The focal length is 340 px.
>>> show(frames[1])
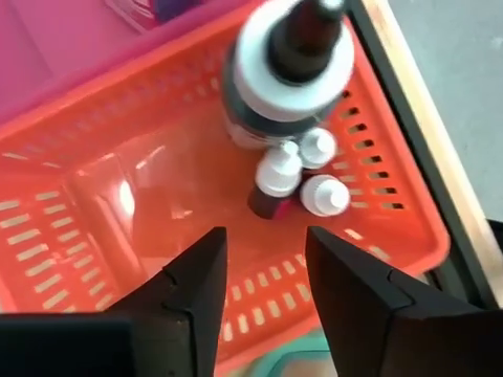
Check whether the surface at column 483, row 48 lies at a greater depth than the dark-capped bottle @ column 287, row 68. yep
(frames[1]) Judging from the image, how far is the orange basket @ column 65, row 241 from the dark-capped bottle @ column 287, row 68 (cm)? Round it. That's roughly 13 centimeters.
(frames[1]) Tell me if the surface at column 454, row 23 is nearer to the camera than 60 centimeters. nope
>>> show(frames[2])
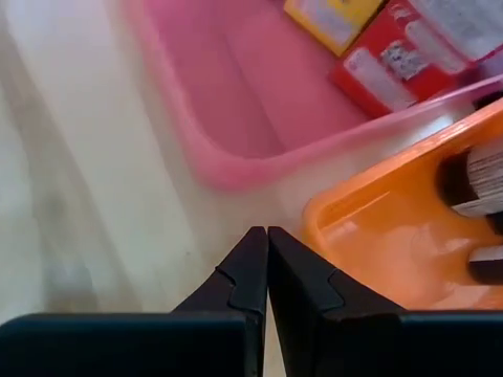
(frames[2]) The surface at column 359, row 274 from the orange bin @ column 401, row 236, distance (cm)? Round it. roughly 3 centimeters
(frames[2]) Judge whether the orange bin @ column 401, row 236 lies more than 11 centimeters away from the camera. yep
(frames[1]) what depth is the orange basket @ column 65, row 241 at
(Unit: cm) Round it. Somewhere near 15 centimeters.
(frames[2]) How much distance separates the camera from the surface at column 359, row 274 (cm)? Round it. It's 16 centimeters away.
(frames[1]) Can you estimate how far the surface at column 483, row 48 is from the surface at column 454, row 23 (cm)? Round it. It comes to 12 centimeters.
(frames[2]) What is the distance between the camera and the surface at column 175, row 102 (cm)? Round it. I'd estimate 16 centimeters.
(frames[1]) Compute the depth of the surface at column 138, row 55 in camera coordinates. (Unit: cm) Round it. Around 11 centimeters.
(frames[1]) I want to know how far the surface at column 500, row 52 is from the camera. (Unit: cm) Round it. About 104 centimeters.
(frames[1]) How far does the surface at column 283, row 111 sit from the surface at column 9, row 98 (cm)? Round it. Best guess: 16 centimeters.
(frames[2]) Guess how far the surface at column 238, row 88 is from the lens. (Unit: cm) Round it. Looks like 17 centimeters.
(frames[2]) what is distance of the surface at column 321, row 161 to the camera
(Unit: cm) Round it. It's roughly 17 centimeters from the lens.
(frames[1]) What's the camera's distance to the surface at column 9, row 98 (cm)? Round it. Around 17 centimeters.
